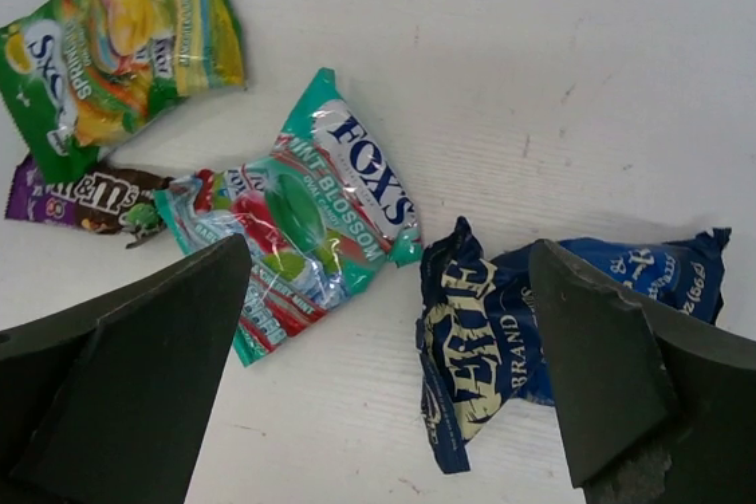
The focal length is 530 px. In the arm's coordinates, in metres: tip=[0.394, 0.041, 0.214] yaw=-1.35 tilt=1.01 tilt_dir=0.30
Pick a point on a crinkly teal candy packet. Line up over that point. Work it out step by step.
Crinkly teal candy packet: at (322, 211)
Spot straight below the gripper: (430, 253)
Error right in the image: about -0.069 m
Error up in the image: about 0.025 m
Image right, in the arm's axes = (cos(yaw), sin(yaw)) = (cos(-1.35), sin(-1.35)) = (0.219, -0.976)
Image up, in the arm's axes = (-sin(yaw), cos(yaw)) = (0.976, 0.219)
Move = error right * image right + error up * image up = -0.069 * (0.219, -0.976) + 0.025 * (0.976, 0.219) = (0.009, 0.073) m
Goal = tip + move = (0.394, 0.041) + (0.009, 0.073) = (0.403, 0.114) m
Length of the move = sqrt(0.009^2 + 0.073^2) = 0.074 m
Already lined up (within 0.02 m)? 0.074 >= 0.02, so no
